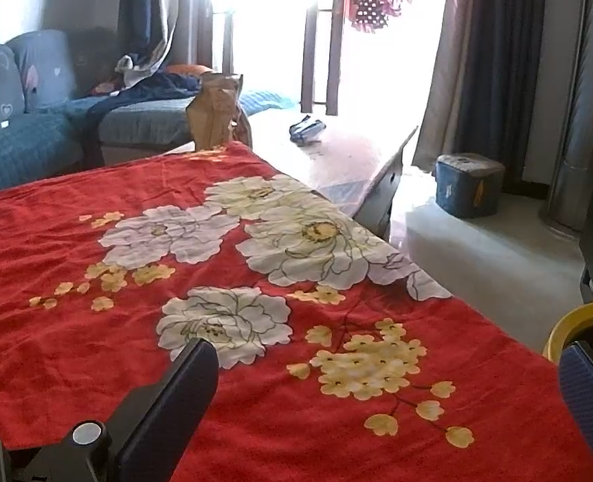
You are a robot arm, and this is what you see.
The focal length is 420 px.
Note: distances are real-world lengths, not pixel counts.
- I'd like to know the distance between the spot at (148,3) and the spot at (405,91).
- 1.84 m.
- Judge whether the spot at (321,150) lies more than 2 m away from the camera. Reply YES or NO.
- NO.
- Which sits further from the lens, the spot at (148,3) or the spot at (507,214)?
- The spot at (148,3).
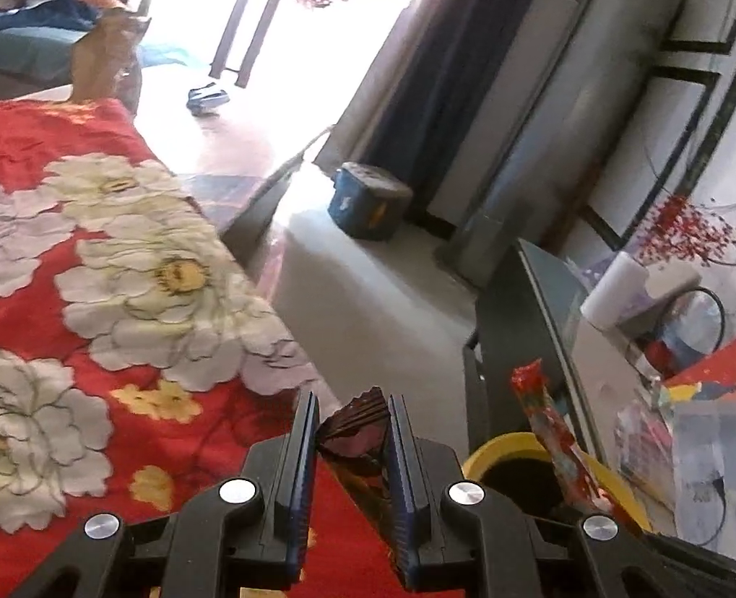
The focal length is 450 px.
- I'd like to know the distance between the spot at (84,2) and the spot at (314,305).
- 1.92 m.
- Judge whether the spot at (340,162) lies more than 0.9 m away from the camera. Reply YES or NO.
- YES.
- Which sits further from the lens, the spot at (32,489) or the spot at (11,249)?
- The spot at (11,249).
